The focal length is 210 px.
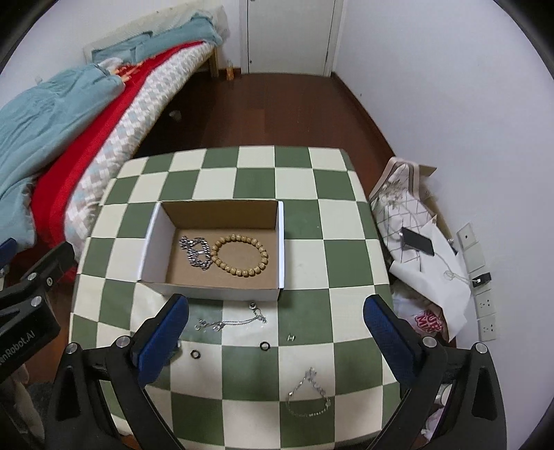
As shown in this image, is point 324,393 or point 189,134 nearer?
point 324,393

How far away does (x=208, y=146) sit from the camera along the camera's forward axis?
1114mm

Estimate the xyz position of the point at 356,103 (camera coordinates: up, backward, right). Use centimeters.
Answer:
(106.6, -139.6, 65.5)

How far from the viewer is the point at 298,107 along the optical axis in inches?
54.15

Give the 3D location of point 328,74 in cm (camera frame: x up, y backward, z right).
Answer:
(173.2, -176.5, 57.0)

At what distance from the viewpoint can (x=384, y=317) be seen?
0.083m

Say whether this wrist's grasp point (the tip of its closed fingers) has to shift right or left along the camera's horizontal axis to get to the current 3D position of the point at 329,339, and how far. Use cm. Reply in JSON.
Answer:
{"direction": "right", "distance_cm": 7.4}

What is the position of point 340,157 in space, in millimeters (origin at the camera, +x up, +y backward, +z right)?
(175, -443, 145)

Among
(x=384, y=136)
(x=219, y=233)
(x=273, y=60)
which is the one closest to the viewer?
(x=219, y=233)

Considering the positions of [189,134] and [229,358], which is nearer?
[229,358]

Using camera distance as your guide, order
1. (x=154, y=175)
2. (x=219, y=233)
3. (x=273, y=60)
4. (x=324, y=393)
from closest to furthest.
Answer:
1. (x=324, y=393)
2. (x=219, y=233)
3. (x=154, y=175)
4. (x=273, y=60)

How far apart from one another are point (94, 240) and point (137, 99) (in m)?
0.620

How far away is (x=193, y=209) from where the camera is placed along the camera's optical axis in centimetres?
29.6

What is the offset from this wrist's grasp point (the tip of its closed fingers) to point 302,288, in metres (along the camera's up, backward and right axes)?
(-0.041, -0.172, 0.037)

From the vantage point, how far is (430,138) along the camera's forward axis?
71.4cm

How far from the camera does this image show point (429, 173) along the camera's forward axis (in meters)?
0.672

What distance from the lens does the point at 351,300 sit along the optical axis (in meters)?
0.294

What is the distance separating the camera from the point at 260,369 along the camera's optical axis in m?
0.243

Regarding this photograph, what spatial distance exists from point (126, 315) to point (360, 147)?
1.380m

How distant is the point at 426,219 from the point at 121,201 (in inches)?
38.61

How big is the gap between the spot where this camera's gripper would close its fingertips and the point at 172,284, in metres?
0.163

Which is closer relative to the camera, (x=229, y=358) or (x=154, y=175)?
(x=229, y=358)

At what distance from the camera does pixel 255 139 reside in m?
1.154

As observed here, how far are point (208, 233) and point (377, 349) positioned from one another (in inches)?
12.62

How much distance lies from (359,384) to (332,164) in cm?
41.3

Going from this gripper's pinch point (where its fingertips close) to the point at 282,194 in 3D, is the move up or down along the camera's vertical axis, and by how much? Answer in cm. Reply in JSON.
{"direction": "up", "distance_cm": 11.0}

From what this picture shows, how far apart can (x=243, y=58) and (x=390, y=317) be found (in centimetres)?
237.8
